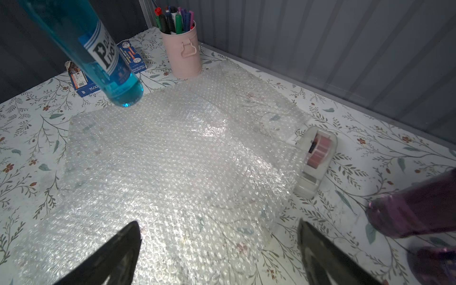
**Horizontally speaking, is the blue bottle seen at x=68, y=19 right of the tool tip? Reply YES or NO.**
NO

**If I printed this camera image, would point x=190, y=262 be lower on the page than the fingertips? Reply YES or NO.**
YES.

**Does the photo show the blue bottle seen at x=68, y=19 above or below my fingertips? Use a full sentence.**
The blue bottle seen at x=68, y=19 appears above the fingertips in the photo.

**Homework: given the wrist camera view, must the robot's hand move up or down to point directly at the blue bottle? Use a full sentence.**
To point right at the blue bottle, the image-frame shift for the gripper is up.

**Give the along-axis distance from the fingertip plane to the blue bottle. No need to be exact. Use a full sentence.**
The along-axis distance from the fingertips to the blue bottle works out to 12 centimeters.

